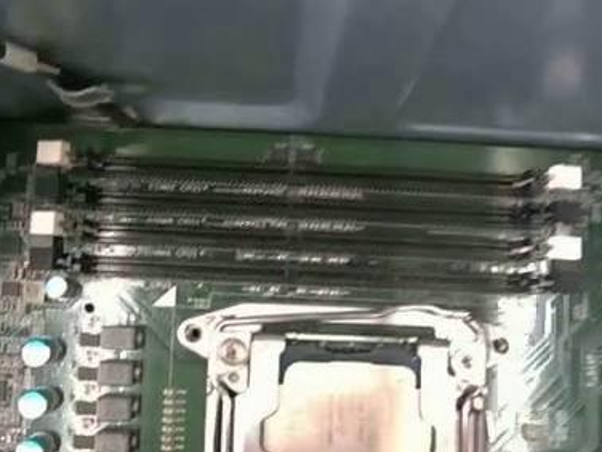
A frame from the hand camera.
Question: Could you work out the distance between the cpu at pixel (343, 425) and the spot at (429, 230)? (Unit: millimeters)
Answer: Estimated: 66 millimeters.

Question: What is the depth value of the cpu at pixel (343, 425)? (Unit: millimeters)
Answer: The depth is 184 millimeters.

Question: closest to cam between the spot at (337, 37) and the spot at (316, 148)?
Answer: The spot at (337, 37) is closest.

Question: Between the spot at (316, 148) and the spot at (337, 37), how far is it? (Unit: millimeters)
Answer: About 63 millimeters, straight-line.

